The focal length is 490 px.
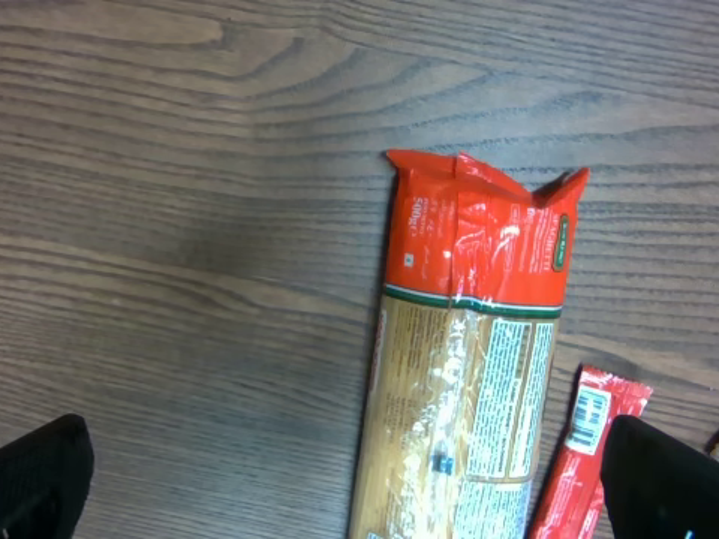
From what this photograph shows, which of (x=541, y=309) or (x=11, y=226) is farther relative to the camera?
(x=11, y=226)

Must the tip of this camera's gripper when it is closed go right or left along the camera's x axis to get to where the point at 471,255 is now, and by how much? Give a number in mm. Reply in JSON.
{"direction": "right", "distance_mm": 52}

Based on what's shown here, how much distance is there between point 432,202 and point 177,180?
126 mm

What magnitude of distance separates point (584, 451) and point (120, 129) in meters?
0.284

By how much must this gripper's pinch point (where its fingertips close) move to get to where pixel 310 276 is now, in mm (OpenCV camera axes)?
(-20, -31, 152)

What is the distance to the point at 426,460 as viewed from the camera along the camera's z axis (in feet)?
0.737

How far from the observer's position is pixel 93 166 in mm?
239

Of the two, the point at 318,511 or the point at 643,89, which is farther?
the point at 318,511

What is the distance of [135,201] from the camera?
24.1 centimetres

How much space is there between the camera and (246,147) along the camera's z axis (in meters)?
0.239

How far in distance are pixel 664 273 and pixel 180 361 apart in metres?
0.252

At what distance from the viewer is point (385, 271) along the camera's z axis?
0.760 feet

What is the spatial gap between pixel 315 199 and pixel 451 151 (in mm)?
71

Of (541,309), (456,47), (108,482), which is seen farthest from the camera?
(108,482)

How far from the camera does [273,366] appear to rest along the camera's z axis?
0.252m

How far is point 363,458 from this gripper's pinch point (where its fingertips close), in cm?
15.9

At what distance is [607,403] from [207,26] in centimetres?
27.2

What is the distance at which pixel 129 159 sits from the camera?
0.239 meters

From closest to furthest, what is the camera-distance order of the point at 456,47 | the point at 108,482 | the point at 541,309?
the point at 541,309, the point at 456,47, the point at 108,482

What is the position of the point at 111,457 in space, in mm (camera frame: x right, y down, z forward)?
(-135, 102, 258)

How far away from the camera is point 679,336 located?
0.829ft

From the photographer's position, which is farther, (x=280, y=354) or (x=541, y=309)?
(x=280, y=354)

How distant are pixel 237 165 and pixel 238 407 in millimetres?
126

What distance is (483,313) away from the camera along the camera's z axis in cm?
21.2

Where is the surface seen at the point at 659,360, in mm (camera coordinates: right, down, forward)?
(154, 47, 254)

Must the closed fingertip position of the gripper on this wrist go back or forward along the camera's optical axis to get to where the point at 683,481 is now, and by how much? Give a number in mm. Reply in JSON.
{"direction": "back", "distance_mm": 28}

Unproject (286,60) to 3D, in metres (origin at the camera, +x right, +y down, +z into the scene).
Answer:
(-0.035, -0.101, 0.234)
